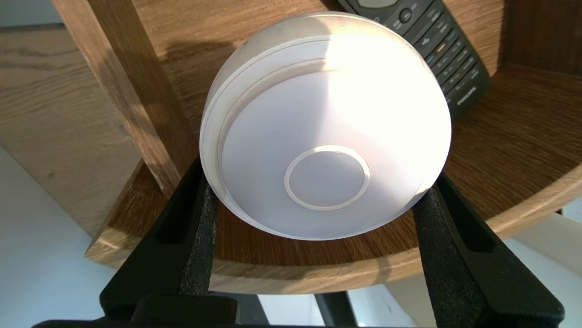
Hey, how wide's the white dome at (328, 136)? (Unit: cm)
7.4 centimeters.

please estimate depth for the white dome at (328, 136)
(Unit: cm)
8.3 centimeters.

Estimate the camera's range to the remote control at (448, 58). (Unit: cm)
20.4 centimeters.

